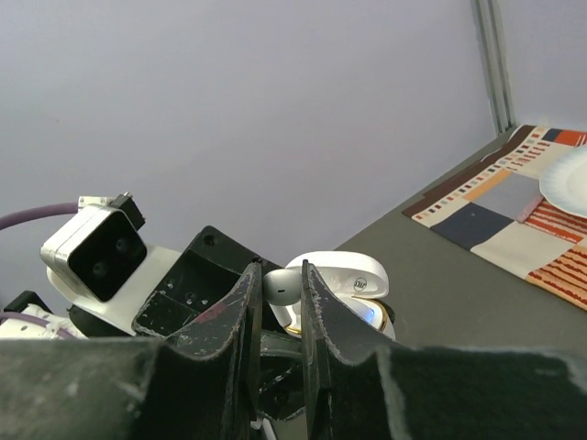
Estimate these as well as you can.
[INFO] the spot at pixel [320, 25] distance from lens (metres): 0.598
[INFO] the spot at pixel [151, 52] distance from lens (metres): 0.525
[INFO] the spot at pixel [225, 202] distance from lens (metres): 0.640
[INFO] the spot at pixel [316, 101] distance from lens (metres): 0.638
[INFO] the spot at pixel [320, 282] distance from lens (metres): 0.119
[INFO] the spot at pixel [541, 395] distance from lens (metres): 0.031
